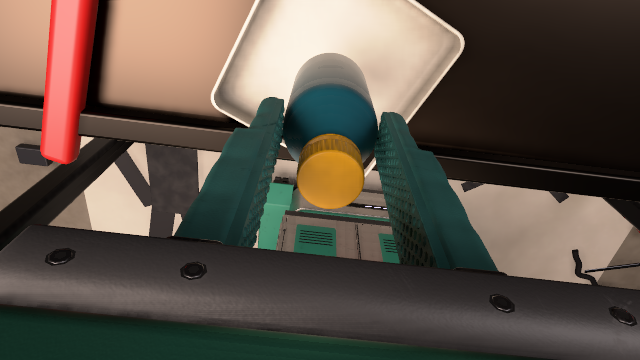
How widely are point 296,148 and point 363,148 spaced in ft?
0.107

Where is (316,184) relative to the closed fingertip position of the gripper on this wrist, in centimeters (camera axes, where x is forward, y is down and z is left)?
(-4.7, 3.0, 0.7)

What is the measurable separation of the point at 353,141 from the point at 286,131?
0.038 m

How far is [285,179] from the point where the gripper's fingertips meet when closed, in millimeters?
1007

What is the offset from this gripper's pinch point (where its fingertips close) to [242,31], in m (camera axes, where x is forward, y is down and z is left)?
(0.084, -0.082, 0.063)

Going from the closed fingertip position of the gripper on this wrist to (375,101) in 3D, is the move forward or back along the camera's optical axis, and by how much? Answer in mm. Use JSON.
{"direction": "forward", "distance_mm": 131}

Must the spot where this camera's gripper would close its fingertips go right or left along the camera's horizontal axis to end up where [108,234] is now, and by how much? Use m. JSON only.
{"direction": "left", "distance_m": 0.048}

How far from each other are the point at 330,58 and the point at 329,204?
0.380 ft

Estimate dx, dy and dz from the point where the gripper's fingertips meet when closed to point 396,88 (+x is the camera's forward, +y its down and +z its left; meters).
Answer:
(0.125, -0.049, -0.059)

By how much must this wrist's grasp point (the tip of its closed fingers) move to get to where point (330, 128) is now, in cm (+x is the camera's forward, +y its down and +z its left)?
(-3.0, 0.5, 0.1)

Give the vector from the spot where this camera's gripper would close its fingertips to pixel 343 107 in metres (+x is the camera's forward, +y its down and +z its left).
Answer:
(-0.022, -0.006, -0.005)

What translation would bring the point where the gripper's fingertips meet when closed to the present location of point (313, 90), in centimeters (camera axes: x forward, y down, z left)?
(-1.5, -1.5, 0.9)

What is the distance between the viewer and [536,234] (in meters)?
1.350

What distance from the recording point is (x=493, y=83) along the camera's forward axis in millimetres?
331

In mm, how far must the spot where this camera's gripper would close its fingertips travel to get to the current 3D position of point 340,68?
39

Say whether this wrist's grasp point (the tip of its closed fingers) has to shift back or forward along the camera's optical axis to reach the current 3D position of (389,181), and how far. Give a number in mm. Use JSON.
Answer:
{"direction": "back", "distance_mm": 43}

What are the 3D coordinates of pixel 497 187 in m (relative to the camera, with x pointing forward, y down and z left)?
(1.260, 0.024, -0.572)

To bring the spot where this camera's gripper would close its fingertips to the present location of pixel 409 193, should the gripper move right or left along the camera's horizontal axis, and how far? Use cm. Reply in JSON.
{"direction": "right", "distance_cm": 2.5}

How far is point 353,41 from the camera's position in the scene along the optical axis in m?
0.313

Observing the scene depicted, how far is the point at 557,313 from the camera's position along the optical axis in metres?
0.074
